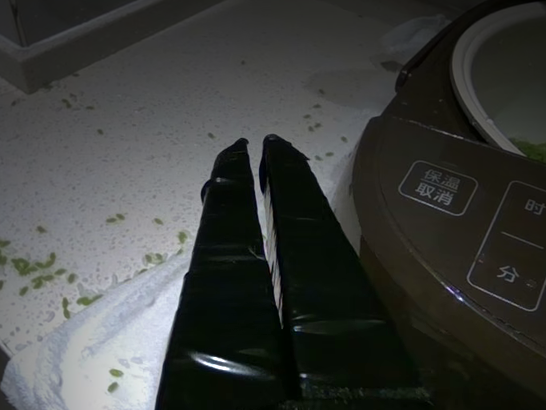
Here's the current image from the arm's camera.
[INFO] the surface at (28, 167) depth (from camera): 0.447 m
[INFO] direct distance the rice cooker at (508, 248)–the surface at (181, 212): 0.300 m
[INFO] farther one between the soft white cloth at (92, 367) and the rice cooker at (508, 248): The soft white cloth
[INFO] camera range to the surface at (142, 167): 0.459 m
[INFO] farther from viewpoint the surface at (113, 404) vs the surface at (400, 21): The surface at (400, 21)
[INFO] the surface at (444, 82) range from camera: 0.290 m
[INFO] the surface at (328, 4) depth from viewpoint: 0.712 m
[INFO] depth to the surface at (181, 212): 0.424 m
